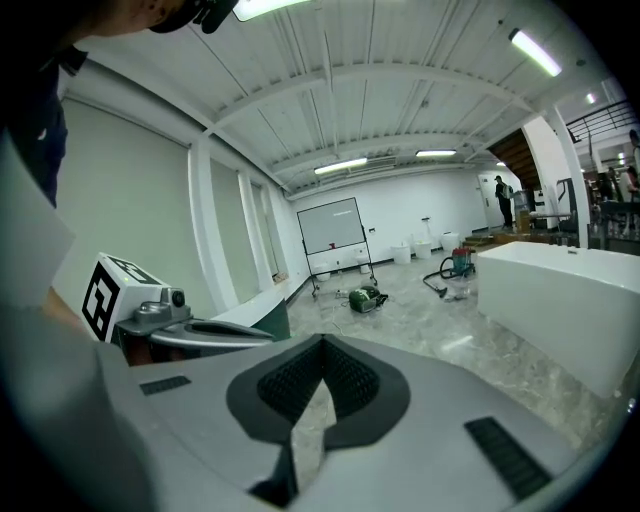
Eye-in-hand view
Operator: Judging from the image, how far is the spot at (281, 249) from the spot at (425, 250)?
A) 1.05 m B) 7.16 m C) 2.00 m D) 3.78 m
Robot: D
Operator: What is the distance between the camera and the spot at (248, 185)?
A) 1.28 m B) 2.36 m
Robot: B
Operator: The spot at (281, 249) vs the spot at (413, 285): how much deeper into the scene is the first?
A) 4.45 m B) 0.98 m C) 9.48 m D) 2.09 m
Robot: B
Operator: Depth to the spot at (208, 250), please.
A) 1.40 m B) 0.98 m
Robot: A
